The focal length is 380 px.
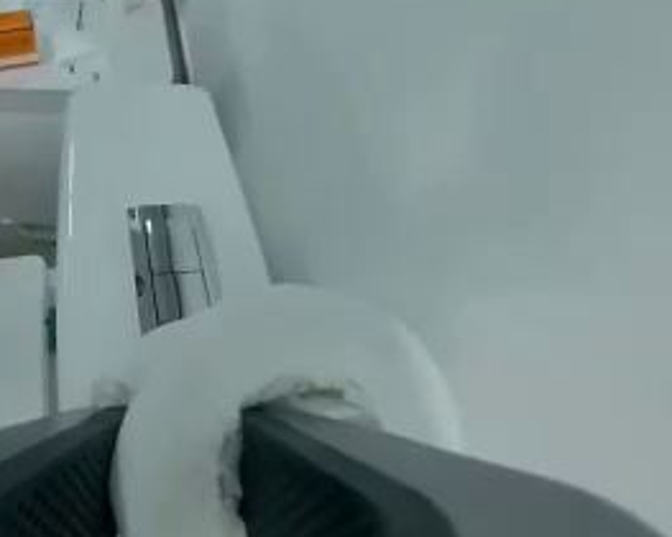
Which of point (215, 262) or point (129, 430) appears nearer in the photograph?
point (129, 430)

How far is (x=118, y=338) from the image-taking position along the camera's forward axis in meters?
0.17

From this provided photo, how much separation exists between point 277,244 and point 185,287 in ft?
1.72

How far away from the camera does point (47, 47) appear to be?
474mm

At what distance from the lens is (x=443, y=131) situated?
40.8cm

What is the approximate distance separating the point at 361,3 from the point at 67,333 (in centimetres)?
52.9

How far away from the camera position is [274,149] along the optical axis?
0.71 metres

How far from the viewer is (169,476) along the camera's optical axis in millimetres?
86

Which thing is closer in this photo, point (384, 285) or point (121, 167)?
point (121, 167)

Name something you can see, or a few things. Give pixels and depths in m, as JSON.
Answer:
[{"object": "roll", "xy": [284, 349], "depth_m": 0.105}]

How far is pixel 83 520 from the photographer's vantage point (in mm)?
73

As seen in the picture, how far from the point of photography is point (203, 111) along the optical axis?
0.28 meters

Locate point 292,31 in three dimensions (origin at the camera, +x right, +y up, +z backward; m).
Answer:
(-0.053, 0.422, -0.628)

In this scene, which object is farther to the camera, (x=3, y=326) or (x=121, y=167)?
(x=3, y=326)

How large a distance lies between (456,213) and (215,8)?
99.5 centimetres

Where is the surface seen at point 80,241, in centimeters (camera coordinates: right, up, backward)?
(-13.7, 1.2, -17.8)

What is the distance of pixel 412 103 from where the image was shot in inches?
17.13

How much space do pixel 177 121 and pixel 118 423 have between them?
0.23 meters
